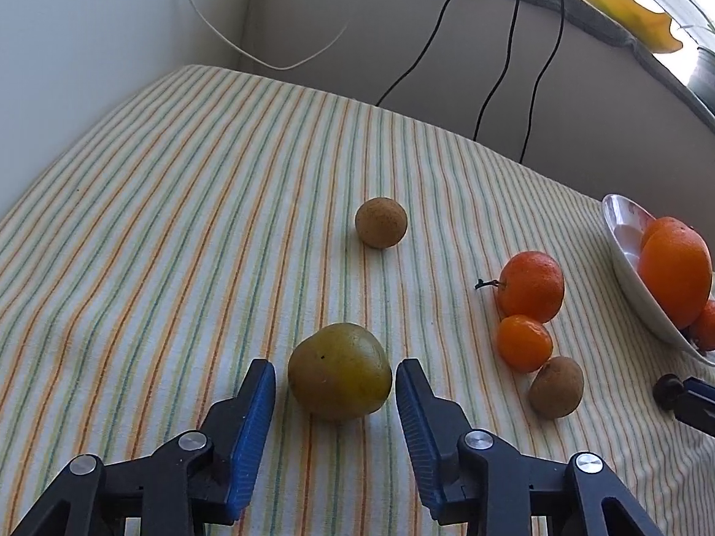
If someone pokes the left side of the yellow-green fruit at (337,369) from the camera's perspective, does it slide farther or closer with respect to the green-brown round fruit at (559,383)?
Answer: Closer.
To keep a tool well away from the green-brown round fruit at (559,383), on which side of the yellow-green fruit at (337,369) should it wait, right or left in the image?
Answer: Left.
